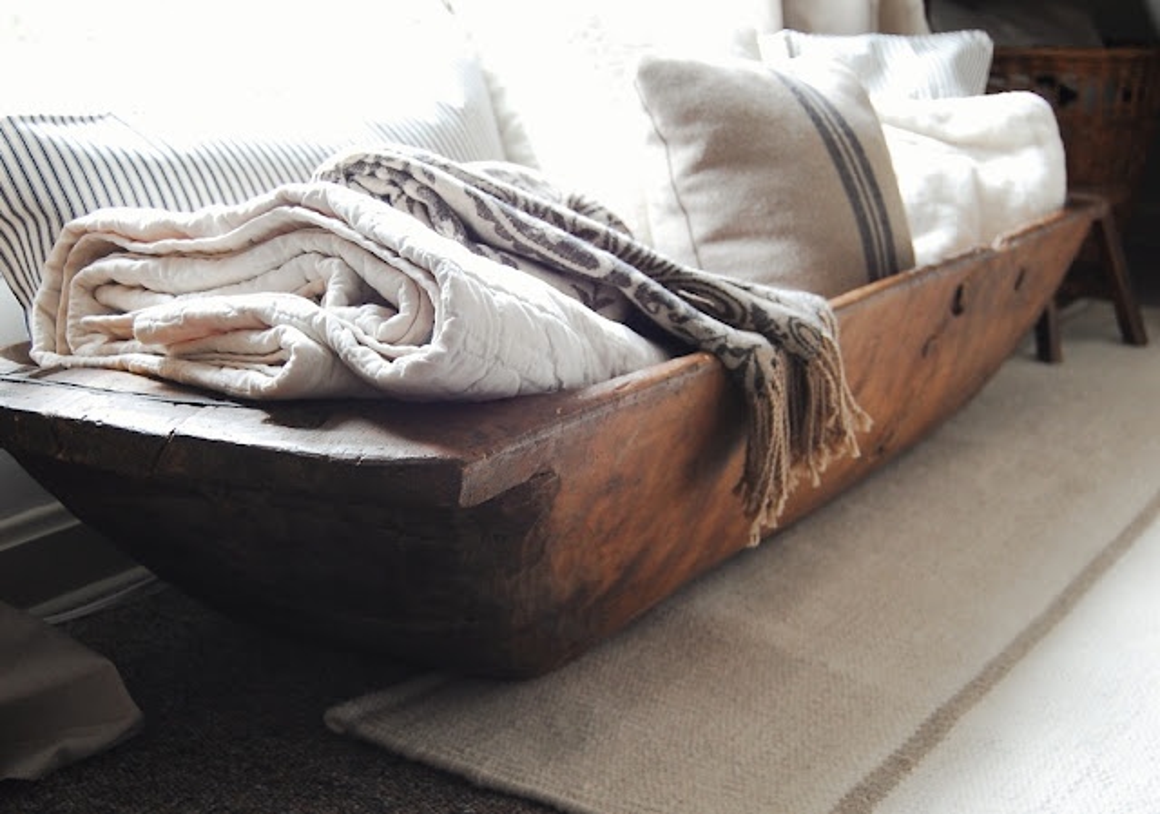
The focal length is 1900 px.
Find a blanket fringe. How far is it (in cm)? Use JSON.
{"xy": [796, 434], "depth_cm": 231.7}
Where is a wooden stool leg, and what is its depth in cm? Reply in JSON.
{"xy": [1119, 280], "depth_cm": 365.6}
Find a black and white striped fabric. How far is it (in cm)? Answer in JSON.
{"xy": [896, 60], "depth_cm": 336.1}
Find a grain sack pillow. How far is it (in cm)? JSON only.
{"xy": [771, 174], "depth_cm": 255.6}
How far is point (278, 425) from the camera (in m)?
1.956
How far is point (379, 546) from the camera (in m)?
2.043
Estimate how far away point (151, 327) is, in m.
2.076
